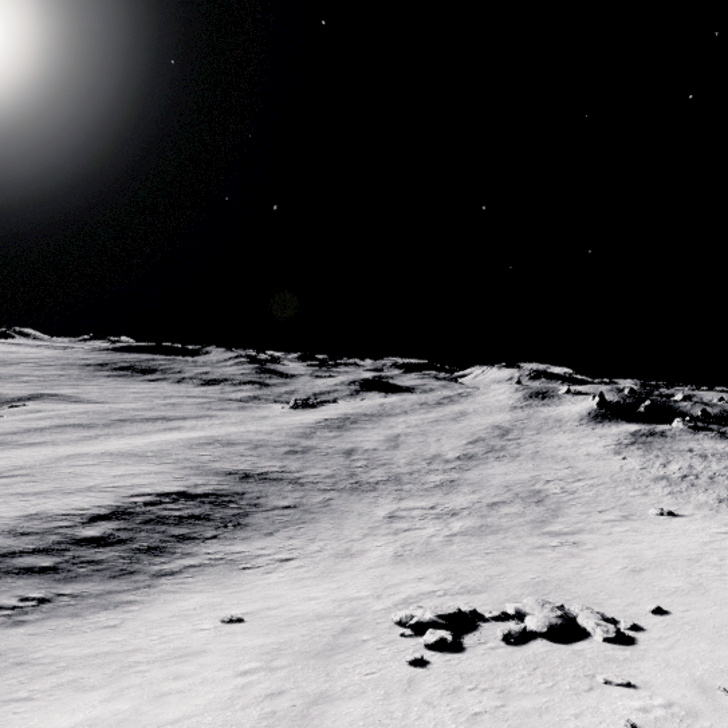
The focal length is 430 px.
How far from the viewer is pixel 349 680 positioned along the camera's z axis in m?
10.5

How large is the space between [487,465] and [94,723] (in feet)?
154

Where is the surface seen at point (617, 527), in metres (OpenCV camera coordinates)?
(17.22, 11.28, 28.39)

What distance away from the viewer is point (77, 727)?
9.27m

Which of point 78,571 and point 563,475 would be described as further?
point 563,475

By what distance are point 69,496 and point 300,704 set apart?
1069 inches

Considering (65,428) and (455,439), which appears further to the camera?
(65,428)

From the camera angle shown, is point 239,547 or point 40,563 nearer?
point 40,563

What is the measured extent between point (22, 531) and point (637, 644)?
92.1ft

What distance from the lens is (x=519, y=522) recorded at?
31.4 metres

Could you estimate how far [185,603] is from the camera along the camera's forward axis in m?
17.4

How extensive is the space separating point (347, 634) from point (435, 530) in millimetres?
17277

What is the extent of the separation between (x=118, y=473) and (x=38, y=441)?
38966 mm

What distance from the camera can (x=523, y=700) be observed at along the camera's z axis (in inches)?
349

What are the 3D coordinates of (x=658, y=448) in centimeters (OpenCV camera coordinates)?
(3917, 1154, 5581)

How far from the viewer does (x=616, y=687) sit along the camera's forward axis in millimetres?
9106

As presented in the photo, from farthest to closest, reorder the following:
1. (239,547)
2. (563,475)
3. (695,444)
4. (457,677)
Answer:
(695,444), (563,475), (239,547), (457,677)

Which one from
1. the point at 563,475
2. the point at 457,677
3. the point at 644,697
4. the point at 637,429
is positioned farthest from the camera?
the point at 637,429

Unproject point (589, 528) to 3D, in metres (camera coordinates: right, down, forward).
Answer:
(15.26, 11.33, 28.33)

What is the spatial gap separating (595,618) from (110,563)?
21.1m

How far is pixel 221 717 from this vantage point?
30.2ft

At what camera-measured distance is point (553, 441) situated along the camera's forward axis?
2469 inches

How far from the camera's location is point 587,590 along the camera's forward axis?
16234mm
